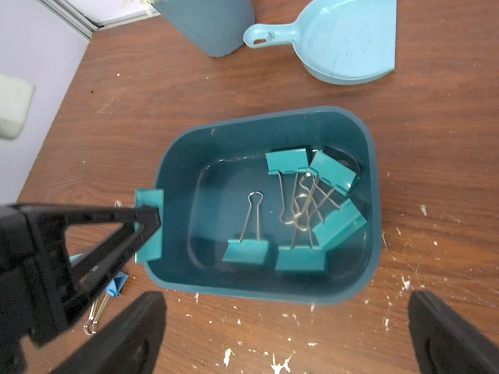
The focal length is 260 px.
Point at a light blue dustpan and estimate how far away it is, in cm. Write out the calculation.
Position in the image: (340, 35)
Edge pixels: (244, 34), (395, 34)
Size in the image = 395 - 244 = 151 px
Real size ~ 20.7 cm
Depth = focal length * real size / size in the image = 260 * 20.7 / 151 = 35.6 cm
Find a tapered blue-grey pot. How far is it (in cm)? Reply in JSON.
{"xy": [212, 13], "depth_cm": 36.4}
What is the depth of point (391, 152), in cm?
29.1
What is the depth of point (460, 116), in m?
0.278
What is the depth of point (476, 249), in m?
0.234
